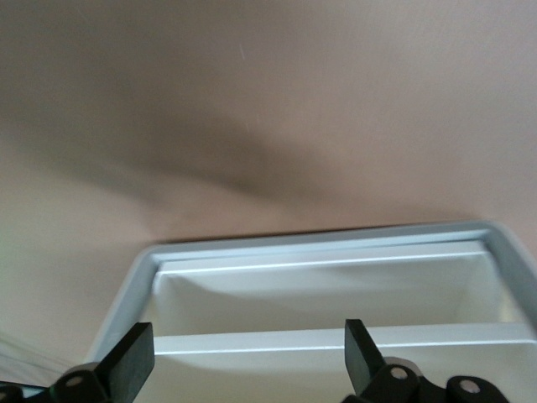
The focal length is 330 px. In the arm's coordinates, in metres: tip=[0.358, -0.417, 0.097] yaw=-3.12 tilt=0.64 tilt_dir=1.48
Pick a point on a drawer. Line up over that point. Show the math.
Drawer: at (323, 286)
Going straight down, the gripper lands at: (267, 201)
Gap right in the image ≈ 0.045 m
Gap up in the image ≈ -0.056 m
Image right, in the arm's axes = (cos(yaw), sin(yaw)) = (cos(-3.12), sin(-3.12)) = (-1.000, -0.022)
Image up, in the arm's axes = (-sin(yaw), cos(yaw)) = (0.022, -1.000)
Move = gap right × image right + gap up × image up = 0.045 × (-1.000, -0.022) + (-0.056) × (0.022, -1.000) = (-0.046, 0.055) m
Goal = tip + move = (0.358, -0.417) + (-0.046, 0.055) = (0.312, -0.362) m
Distance to move = √((-0.046)² + 0.055²) = 0.072 m
Lined up before the move (within 0.02 m)? 0.072 ≥ 0.02, so no
